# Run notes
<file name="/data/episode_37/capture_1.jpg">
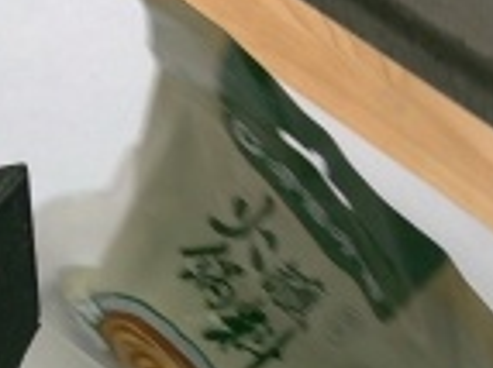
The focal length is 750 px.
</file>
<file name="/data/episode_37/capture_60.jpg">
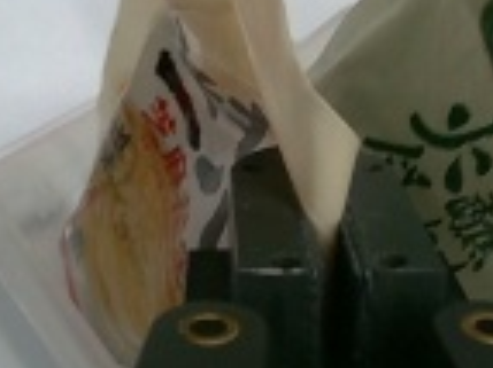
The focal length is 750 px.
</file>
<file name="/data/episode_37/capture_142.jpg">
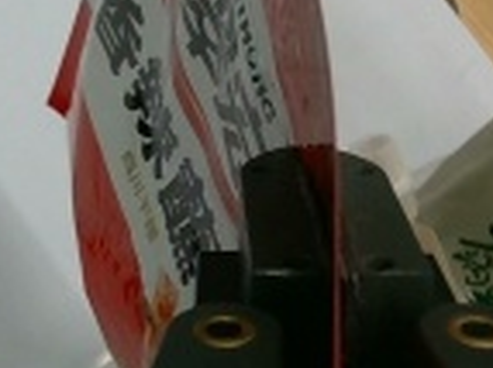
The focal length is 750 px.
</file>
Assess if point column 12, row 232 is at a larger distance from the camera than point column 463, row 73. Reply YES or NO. NO.
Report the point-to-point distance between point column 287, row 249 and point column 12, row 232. ~11.9 in.
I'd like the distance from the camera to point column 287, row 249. ~3.3 in.
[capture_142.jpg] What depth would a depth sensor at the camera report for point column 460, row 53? ~19.2 in.
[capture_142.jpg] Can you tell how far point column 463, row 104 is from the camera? ~18.7 in.
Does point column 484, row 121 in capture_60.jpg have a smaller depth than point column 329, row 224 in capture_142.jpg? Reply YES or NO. NO.
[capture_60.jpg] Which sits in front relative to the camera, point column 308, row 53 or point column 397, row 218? Point column 397, row 218.
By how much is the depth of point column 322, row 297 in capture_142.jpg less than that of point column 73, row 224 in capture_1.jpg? 7.8 in.
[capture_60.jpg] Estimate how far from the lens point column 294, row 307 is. ~3.1 in.
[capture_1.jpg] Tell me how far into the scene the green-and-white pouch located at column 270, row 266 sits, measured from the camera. ~8.9 in.
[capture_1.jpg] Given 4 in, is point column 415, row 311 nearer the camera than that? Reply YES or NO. NO.
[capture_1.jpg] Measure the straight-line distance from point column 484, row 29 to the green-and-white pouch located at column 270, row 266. ~54.0 in.
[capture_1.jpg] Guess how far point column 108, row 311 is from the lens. ~10.5 in.
